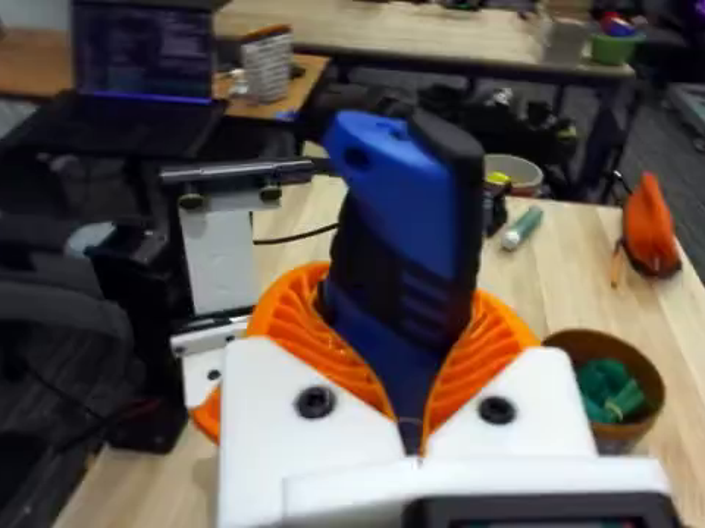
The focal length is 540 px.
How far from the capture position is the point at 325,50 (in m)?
2.101

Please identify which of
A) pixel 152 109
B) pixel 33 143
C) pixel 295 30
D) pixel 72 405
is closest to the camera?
pixel 33 143

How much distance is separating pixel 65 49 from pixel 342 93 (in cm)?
145.1

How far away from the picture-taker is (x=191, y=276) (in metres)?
0.459

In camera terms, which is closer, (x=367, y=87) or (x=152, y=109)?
(x=152, y=109)

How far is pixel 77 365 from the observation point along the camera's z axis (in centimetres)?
181.2

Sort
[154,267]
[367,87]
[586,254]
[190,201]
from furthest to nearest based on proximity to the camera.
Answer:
[367,87], [586,254], [154,267], [190,201]

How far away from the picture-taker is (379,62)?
210.4 centimetres

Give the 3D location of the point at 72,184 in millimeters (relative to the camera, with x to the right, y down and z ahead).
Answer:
(-1313, -381, 2680)

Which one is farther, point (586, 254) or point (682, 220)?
point (682, 220)

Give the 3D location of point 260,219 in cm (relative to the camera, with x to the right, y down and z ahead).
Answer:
(-15.4, -7.7, 93.7)

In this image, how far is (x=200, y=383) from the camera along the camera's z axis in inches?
17.10

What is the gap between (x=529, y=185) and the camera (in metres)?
1.045

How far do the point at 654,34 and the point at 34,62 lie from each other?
4.027 m

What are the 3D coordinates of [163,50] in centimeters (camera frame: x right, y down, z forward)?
(-40.7, -46.6, 120.9)

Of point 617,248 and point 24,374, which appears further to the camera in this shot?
point 24,374

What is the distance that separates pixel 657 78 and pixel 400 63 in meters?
2.955

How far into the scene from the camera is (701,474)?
21.95 inches

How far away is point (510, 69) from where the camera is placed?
2.063 m

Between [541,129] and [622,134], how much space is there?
1.304ft

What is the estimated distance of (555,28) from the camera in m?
2.035

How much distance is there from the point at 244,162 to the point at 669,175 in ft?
10.037

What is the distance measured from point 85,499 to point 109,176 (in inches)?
97.34
